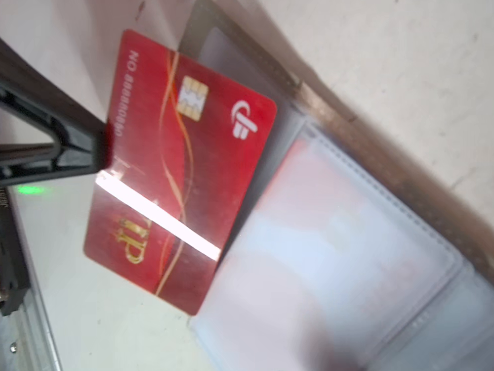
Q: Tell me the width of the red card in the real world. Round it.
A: 5 centimeters.
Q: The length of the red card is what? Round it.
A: 9 centimeters.
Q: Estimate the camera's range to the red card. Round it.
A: 12 centimeters.
